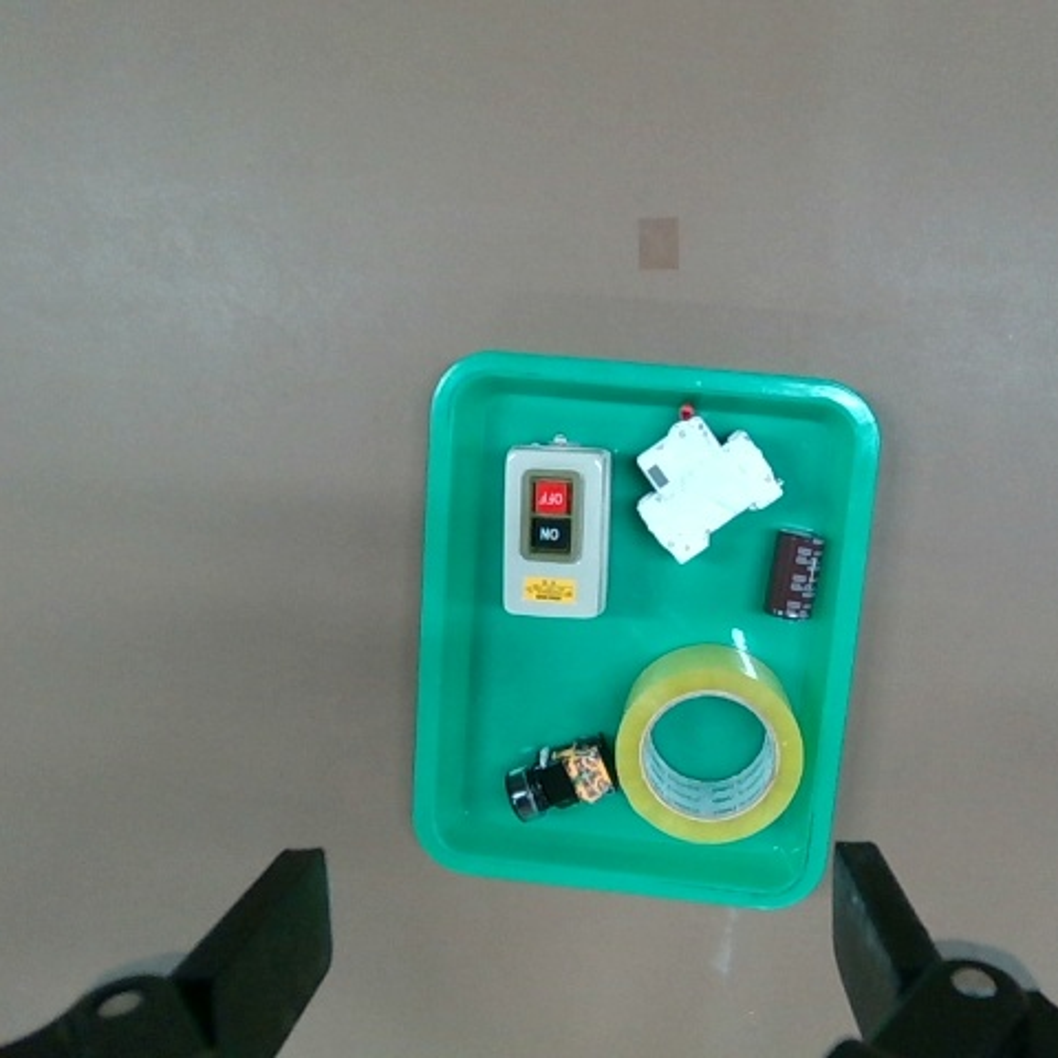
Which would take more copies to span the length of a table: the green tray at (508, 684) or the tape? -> the tape
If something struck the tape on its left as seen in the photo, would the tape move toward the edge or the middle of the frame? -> the edge
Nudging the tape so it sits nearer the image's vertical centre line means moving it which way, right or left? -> left
